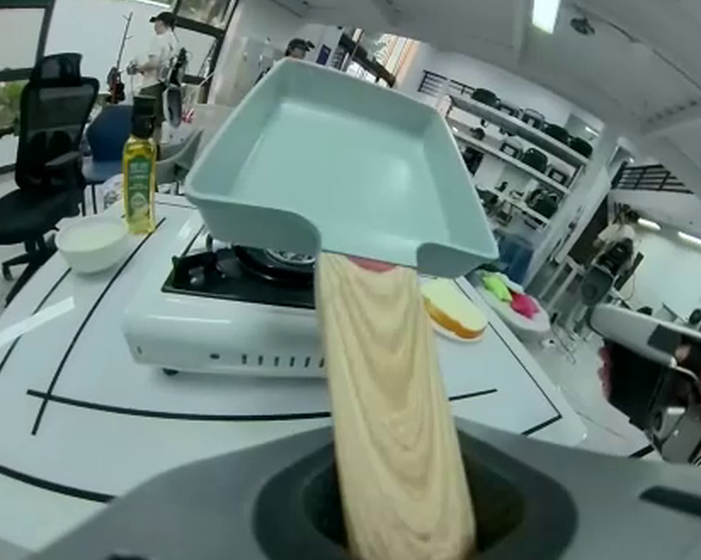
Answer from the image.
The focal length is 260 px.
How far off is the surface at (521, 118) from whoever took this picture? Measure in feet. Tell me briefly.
Around 7.5 ft.
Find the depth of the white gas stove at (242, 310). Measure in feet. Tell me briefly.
It's 0.7 ft away.
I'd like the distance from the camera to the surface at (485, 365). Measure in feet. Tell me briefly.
That's 1.2 ft.
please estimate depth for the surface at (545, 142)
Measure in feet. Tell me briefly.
7.3 ft from the camera.
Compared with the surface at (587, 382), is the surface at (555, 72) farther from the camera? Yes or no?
Yes.
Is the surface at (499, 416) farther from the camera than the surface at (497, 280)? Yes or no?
No.
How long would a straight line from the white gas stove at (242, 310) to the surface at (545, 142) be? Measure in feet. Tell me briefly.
Looks like 11.3 ft.
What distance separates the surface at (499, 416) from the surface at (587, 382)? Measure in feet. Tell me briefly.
Straight line: 8.6 ft.
